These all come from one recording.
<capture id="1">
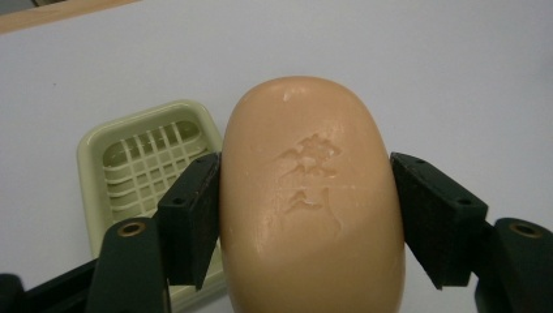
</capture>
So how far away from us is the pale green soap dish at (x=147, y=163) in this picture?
~18.7 cm
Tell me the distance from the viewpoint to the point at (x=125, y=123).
~18.4 cm
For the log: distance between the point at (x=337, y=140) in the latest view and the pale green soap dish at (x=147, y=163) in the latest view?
~14.8 cm
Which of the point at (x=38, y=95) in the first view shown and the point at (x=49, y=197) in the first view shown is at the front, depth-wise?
the point at (x=49, y=197) in the first view shown
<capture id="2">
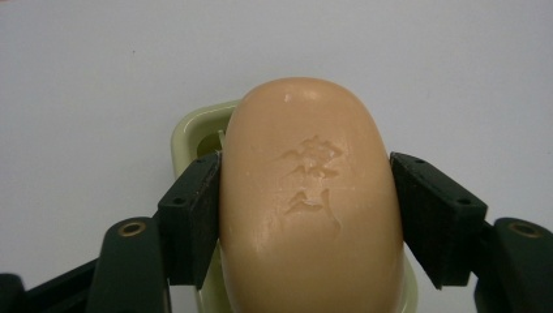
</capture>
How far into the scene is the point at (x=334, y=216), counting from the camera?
~7.3 cm
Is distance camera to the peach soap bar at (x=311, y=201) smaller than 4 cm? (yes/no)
no
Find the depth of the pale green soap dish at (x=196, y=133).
~14.5 cm
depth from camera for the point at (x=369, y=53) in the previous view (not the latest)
~27.7 cm
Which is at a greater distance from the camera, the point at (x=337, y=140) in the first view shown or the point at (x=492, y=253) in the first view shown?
the point at (x=337, y=140) in the first view shown
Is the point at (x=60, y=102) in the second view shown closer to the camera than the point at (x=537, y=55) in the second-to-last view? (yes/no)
yes
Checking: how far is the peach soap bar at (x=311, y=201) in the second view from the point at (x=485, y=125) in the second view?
~17.2 cm
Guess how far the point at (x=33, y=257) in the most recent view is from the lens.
~14.0 cm
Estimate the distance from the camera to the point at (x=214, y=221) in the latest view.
~8.3 cm
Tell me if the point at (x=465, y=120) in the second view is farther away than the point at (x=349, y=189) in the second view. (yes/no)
yes
